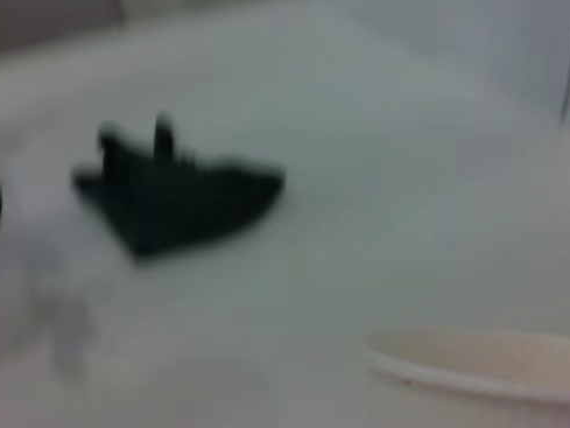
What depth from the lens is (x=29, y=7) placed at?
157.2cm

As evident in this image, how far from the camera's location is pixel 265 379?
0.349 m

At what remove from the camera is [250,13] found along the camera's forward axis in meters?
0.795

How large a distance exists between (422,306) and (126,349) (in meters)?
0.161

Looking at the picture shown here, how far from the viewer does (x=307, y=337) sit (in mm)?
371

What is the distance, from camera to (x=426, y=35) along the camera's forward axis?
63.3cm

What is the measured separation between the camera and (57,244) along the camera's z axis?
45.8 cm

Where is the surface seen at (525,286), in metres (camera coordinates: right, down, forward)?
(0.134, 0.040, 0.394)

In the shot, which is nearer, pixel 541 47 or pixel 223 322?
pixel 223 322

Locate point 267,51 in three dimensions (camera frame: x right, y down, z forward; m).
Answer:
(-0.017, -0.161, 0.702)

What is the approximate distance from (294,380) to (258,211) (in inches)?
5.53

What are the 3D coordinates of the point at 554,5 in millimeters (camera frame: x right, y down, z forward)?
(190, -147, 500)

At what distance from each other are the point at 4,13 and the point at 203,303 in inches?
54.32

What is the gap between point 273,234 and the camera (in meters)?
0.450

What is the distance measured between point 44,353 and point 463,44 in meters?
0.413

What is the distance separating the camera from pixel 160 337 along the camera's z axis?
1.244 ft

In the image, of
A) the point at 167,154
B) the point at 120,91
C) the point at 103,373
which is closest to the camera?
the point at 103,373

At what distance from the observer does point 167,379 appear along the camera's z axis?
1.161ft

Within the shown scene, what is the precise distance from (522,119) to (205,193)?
262 mm

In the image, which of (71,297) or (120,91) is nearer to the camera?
(71,297)

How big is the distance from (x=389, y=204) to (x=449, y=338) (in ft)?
0.430

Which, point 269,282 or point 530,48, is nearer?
point 269,282

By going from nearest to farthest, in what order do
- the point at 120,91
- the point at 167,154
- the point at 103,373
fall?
the point at 103,373 < the point at 167,154 < the point at 120,91
